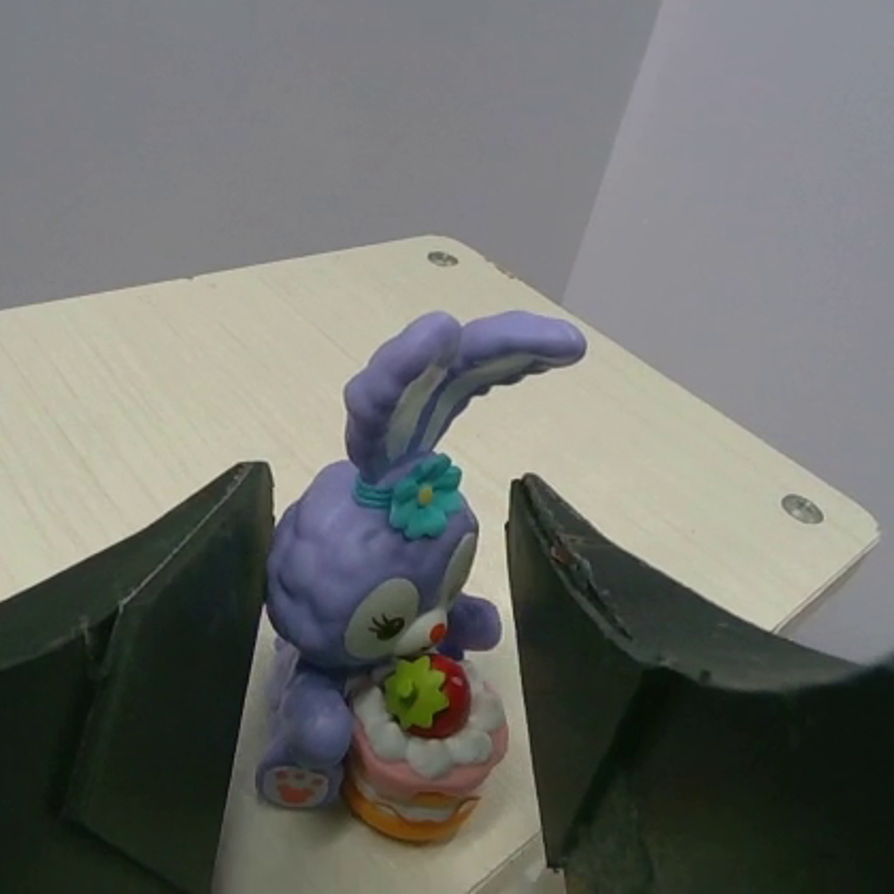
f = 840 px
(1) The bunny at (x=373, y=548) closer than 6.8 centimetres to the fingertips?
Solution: Yes
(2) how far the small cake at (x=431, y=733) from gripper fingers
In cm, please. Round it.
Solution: Approx. 4 centimetres
